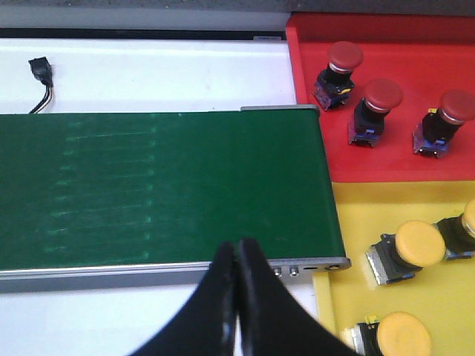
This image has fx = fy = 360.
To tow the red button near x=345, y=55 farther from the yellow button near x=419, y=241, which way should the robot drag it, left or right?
Left.
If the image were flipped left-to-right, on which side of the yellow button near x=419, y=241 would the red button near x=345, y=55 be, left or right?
Right.
